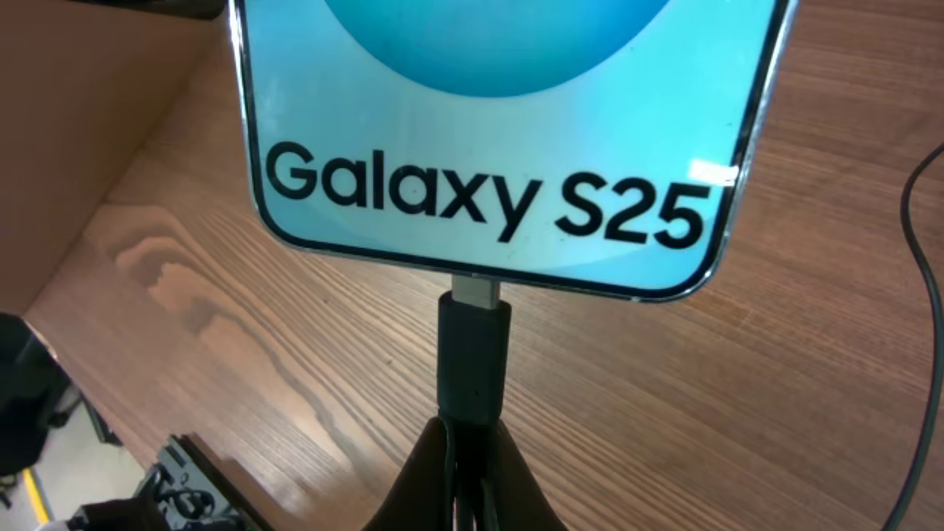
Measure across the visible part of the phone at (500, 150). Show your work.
True size ~ 6.7 cm
Edges: (248, 150), (752, 150)
Size in the image = 752 - 248 = 504 px
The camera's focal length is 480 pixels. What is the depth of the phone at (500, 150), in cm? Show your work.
Distance from the camera = focal length * true size / size in the image = 480 * 6.7 / 504 = 6.4 cm
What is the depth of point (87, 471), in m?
1.66
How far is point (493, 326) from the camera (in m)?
0.08
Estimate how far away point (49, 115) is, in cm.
61.9
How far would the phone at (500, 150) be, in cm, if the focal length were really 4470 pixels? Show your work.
Distance from the camera = focal length * true size / size in the image = 4470 * 6.7 / 504 = 59.4 cm
